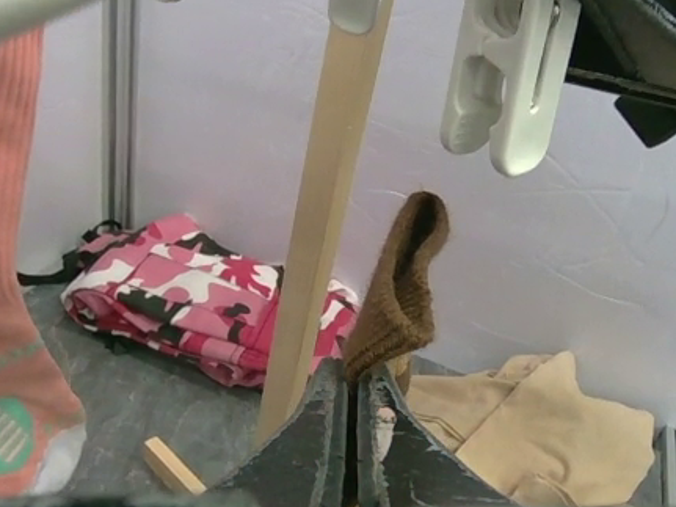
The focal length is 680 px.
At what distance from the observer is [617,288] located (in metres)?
0.71

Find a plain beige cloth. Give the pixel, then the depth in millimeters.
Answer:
[537, 427], 627 millimeters

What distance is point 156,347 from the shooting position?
0.69 metres

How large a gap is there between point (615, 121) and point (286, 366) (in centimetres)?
42.2

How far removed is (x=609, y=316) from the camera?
72.2 cm

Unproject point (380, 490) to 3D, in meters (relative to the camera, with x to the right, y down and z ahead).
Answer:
(0.005, 0.028, 0.078)

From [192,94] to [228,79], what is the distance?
0.178 ft

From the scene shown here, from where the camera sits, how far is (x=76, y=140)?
803mm

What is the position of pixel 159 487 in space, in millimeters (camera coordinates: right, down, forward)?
(-151, 199, 571)

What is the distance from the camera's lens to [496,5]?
0.439 feet

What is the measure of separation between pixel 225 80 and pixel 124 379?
34.7 centimetres

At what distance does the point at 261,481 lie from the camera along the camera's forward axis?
8.2 cm

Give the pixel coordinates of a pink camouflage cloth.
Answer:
[190,294]

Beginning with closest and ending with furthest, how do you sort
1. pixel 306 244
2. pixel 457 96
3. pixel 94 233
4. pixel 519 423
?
pixel 457 96
pixel 306 244
pixel 519 423
pixel 94 233

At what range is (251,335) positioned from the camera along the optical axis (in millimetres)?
684

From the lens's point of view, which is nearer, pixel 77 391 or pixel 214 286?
pixel 77 391

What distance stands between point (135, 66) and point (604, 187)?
1.787 ft

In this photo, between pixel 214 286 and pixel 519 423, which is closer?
pixel 519 423

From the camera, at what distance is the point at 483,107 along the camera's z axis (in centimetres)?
14.5
